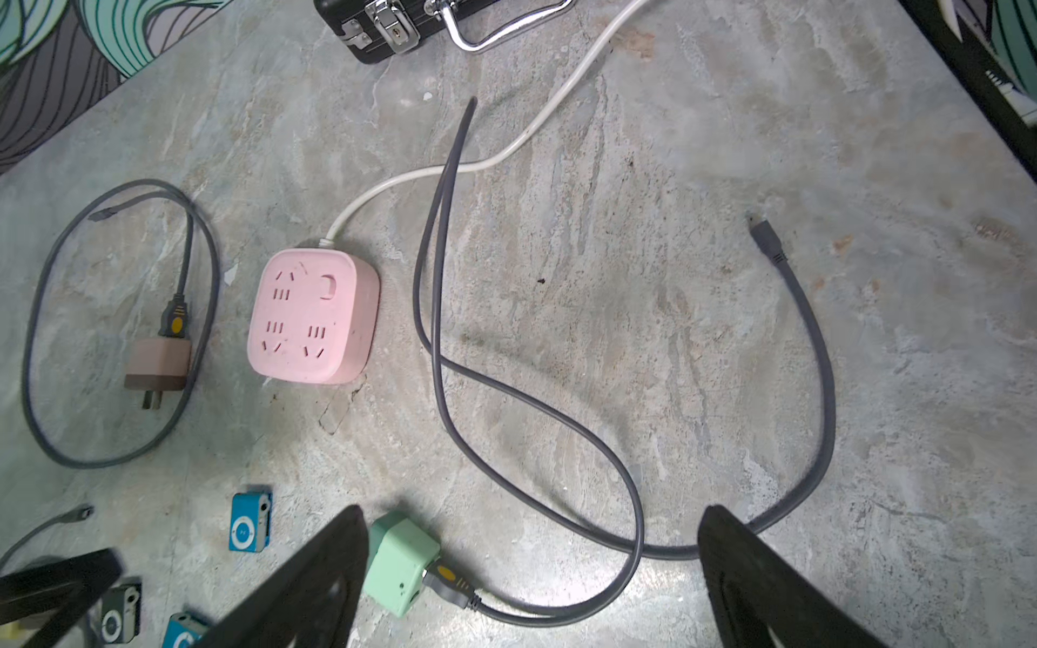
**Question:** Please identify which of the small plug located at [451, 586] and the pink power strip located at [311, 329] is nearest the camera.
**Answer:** The small plug is closer to the camera.

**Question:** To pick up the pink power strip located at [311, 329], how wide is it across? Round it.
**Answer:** 10 cm wide.

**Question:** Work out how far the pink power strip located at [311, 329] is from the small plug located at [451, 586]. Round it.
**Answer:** 20 cm or so.

